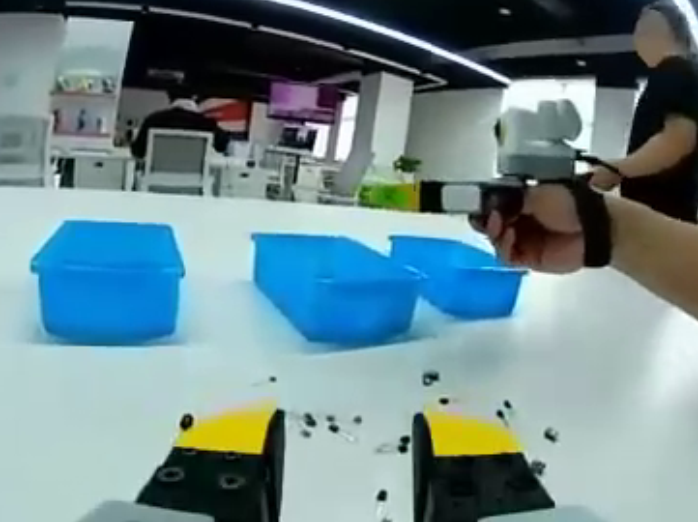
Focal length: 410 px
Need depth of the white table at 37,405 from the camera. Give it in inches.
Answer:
6.6
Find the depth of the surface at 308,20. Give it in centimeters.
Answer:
414.7
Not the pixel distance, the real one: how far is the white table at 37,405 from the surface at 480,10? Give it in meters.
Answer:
4.217
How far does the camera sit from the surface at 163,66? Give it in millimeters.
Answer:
4342
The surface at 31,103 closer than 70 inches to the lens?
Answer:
Nope
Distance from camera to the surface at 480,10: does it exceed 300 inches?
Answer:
Nope
